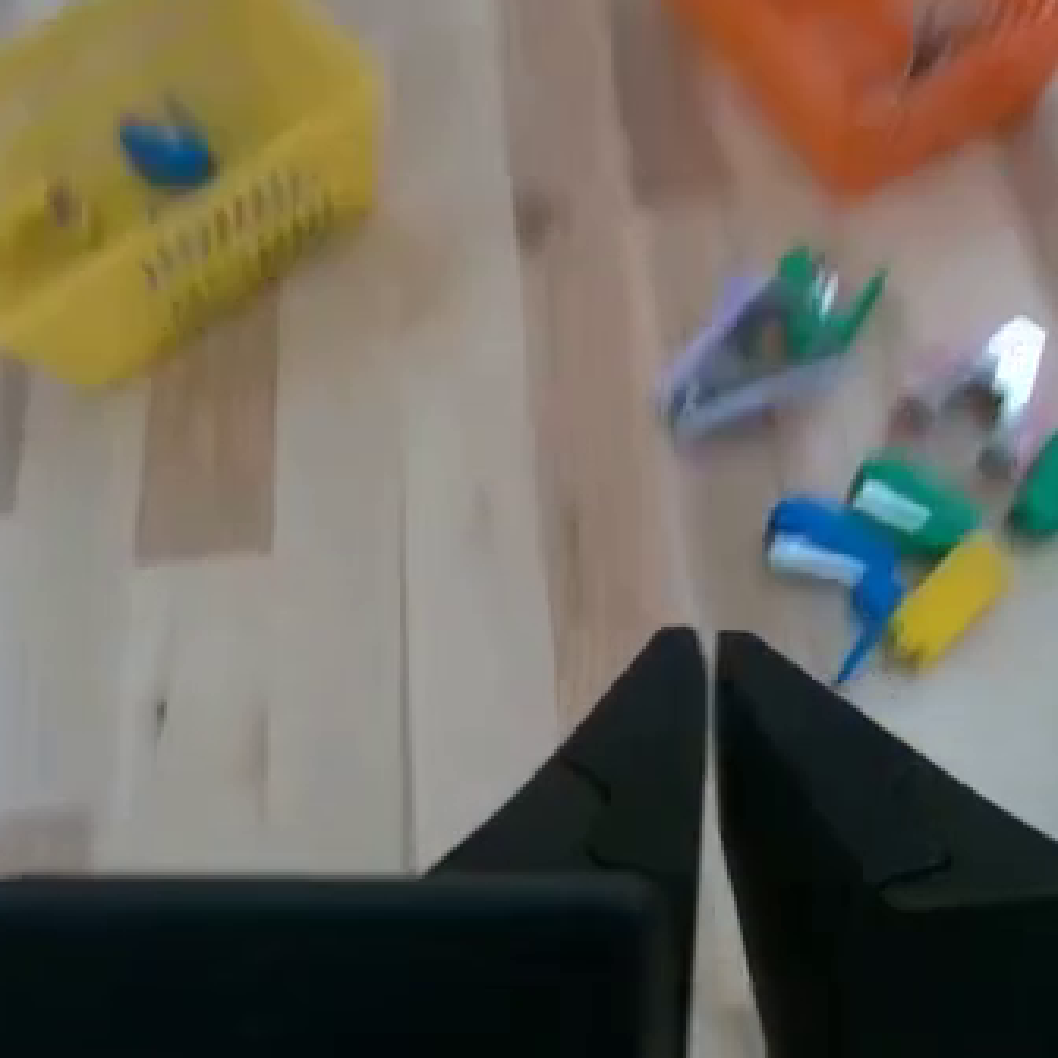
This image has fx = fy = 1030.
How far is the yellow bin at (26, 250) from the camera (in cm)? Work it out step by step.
Actual span ≈ 11.9 cm
Edge pixels: (52, 20), (226, 309)
Apparent span = √((226 - 52)² + (309 - 20)²) = 337 px
Distance from the camera = focal length × actual span / apparent span = 1030 × 11.9 / 337 = 36.4 cm
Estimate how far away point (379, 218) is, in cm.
38.0
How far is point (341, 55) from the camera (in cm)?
33.7
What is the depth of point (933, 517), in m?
0.300
